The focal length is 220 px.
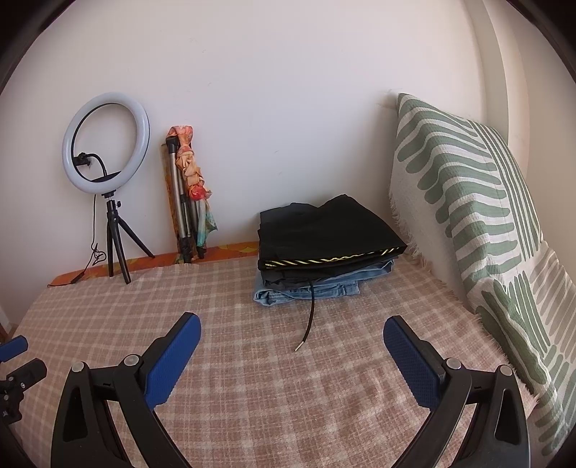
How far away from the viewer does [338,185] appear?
0.570m

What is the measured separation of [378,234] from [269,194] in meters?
0.293

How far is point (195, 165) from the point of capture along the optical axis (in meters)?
0.414

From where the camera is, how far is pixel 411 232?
0.475 metres

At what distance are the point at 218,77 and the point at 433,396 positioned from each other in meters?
0.593

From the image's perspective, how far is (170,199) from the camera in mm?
478

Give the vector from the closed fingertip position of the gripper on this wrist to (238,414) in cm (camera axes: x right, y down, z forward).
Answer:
(-6.2, 15.8, 7.3)

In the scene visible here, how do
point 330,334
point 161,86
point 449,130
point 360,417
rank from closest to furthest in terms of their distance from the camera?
point 360,417 → point 330,334 → point 161,86 → point 449,130

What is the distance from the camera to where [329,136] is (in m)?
0.501

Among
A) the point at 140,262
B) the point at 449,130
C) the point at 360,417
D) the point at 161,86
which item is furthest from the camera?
the point at 140,262

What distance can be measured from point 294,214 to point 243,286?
215 mm

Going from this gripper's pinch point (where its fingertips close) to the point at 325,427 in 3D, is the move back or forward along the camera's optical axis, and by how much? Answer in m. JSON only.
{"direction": "forward", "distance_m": 0.057}

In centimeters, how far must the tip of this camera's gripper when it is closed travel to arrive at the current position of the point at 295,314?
23.6

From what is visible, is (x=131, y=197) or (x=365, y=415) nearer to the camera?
(x=365, y=415)

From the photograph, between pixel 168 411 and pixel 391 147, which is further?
pixel 391 147

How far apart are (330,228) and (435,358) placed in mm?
363

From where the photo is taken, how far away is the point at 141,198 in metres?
0.469

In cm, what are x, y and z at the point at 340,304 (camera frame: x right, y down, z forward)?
(8.6, 9.5, 36.9)

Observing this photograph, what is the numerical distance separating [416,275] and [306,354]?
0.976ft

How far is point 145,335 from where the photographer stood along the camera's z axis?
0.301 meters

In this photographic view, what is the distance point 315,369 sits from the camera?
0.855ft

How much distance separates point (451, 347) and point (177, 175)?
0.608m

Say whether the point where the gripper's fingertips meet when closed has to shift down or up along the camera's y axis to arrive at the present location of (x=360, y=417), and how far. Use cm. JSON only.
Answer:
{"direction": "down", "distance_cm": 15.7}

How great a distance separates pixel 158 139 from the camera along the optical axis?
41.4 cm

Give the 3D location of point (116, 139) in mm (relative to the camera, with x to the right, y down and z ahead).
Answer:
(-436, -277, 373)

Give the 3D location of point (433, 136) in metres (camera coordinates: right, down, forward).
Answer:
(0.334, -0.263, 0.386)

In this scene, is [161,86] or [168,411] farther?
[161,86]
